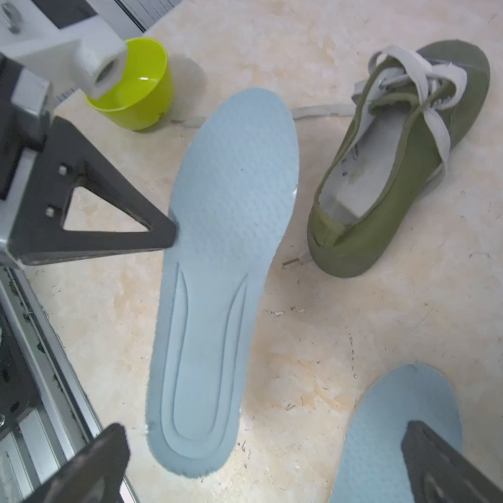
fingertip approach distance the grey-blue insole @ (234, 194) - 10 centimeters
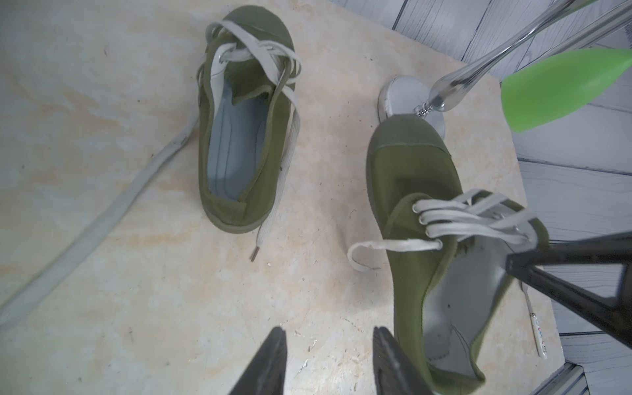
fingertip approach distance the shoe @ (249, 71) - 19 centimeters
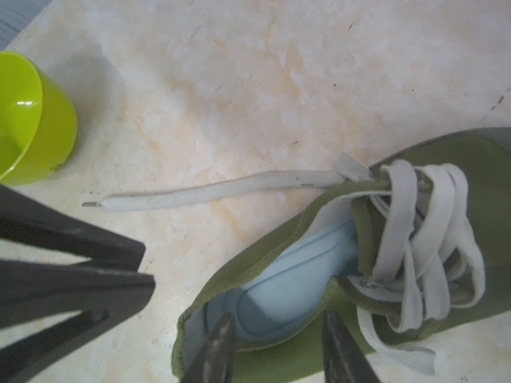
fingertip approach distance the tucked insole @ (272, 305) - 6 centimeters
